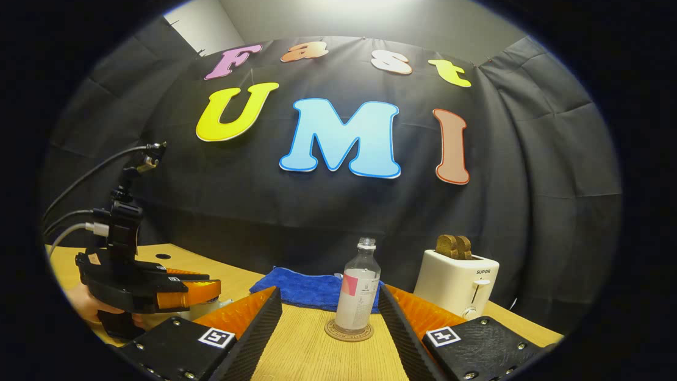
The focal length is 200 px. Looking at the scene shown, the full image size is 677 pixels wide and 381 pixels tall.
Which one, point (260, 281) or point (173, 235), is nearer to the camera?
point (260, 281)

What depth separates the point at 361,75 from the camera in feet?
2.07

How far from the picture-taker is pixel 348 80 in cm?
62.4

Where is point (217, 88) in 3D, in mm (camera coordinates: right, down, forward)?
(-531, -546, 630)

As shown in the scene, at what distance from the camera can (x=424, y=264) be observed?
0.43 metres

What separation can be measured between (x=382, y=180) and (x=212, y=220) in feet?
1.83

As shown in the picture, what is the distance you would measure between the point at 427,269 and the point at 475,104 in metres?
0.78

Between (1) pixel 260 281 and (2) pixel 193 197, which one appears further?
(2) pixel 193 197

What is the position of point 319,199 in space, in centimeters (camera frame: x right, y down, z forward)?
(-5.1, 2.9, 53.5)

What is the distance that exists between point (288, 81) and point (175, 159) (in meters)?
0.56

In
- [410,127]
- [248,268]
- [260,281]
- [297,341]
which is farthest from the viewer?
[410,127]

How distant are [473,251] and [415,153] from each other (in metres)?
0.42

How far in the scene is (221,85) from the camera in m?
0.64

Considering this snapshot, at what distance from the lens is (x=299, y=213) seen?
1.739 feet

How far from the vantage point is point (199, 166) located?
56.3cm

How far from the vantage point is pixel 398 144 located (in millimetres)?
561

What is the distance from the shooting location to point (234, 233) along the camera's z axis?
526 millimetres
